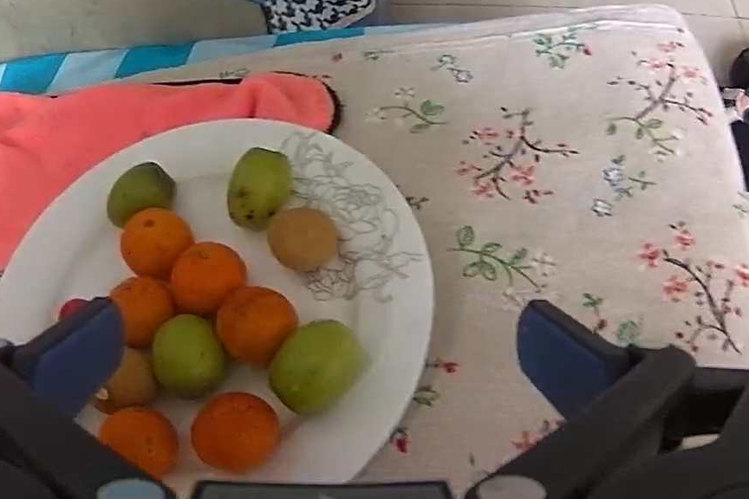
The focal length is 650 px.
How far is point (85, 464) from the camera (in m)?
0.060
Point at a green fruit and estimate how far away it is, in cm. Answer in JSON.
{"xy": [316, 367], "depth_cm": 21.9}
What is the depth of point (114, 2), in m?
0.417
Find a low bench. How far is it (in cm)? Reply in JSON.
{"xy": [589, 171], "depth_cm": 28.3}
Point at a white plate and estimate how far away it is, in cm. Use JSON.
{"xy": [399, 292], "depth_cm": 25.1}
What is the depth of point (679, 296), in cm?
23.3
